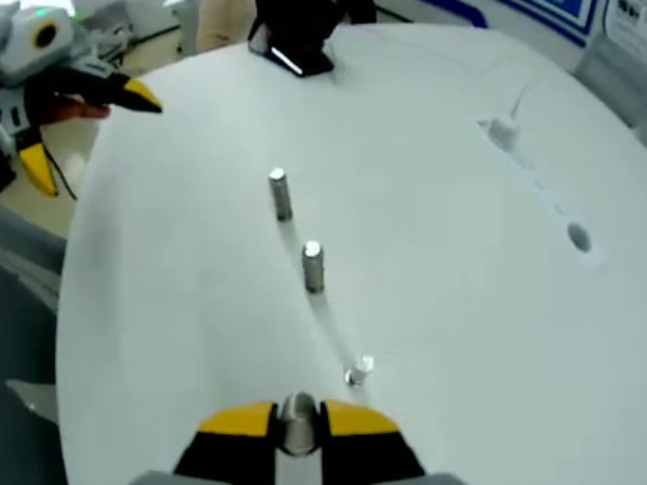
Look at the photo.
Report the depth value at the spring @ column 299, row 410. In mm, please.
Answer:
About 107 mm.
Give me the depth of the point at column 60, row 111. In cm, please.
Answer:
About 20.4 cm.
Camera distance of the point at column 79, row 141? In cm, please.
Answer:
About 184.8 cm.
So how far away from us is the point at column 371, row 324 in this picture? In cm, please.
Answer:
About 23.9 cm.
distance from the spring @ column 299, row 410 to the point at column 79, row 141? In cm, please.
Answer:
About 275.9 cm.
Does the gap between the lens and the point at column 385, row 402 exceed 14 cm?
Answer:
Yes.
